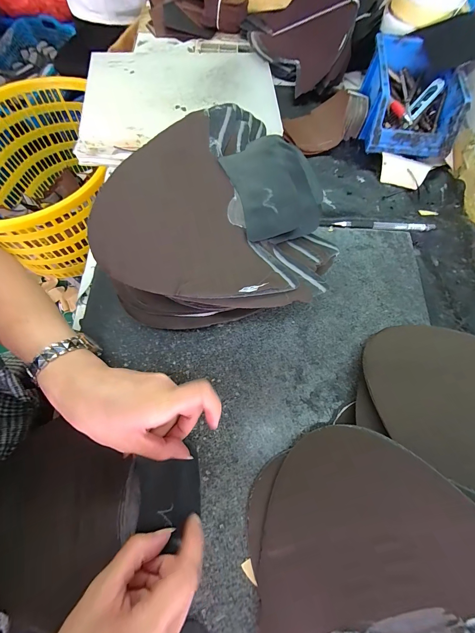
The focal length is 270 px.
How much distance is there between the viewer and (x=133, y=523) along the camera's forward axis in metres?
0.24

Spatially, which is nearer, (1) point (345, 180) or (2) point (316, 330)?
(2) point (316, 330)

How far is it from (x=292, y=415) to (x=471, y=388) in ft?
0.58

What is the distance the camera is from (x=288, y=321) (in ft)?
1.02

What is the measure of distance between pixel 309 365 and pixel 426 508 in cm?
14.5

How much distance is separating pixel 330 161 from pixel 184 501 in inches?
19.02

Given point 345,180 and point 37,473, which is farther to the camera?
point 345,180

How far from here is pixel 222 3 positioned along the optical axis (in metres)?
0.46

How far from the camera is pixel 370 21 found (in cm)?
43.1

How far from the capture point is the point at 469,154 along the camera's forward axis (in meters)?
0.39

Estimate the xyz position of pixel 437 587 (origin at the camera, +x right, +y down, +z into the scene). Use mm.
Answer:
(144, 194, 191)

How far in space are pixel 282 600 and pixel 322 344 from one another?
225mm

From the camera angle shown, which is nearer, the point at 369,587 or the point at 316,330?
the point at 369,587

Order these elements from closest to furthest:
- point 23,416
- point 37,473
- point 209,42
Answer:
point 37,473
point 23,416
point 209,42

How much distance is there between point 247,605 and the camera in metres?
0.22

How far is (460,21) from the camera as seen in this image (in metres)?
0.39

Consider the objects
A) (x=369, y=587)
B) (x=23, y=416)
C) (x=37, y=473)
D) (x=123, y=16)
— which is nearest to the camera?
(x=369, y=587)

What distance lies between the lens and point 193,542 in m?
0.21

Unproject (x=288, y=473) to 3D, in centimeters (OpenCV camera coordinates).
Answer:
(4.8, 14.7, 25.0)

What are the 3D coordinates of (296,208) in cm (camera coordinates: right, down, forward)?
(5.5, -10.1, 24.9)

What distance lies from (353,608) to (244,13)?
2.700ft

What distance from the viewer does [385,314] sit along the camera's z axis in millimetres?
316

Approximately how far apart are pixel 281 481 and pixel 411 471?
0.11 m
